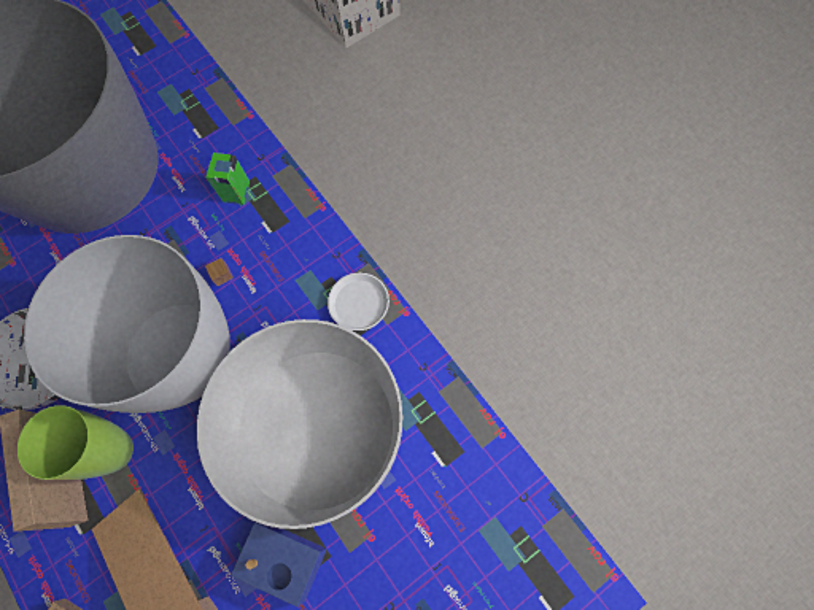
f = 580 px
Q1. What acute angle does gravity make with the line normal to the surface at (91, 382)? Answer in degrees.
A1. 81°

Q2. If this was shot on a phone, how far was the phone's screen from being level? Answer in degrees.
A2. 19°

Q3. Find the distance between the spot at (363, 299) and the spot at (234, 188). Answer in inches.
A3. 8.6 inches

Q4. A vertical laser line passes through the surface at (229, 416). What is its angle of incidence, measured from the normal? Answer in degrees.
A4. 78°

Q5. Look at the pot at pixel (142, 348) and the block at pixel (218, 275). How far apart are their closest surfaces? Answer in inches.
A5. 1.0 inches

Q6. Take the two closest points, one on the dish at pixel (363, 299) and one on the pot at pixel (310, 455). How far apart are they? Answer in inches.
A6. 1.0 inches

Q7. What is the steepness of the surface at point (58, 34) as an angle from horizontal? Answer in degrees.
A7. 83°

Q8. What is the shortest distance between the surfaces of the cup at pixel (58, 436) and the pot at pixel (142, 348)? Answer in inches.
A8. 0.4 inches

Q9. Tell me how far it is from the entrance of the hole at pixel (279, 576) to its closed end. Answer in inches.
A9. 0.7 inches

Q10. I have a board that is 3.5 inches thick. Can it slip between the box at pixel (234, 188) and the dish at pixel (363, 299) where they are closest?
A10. yes

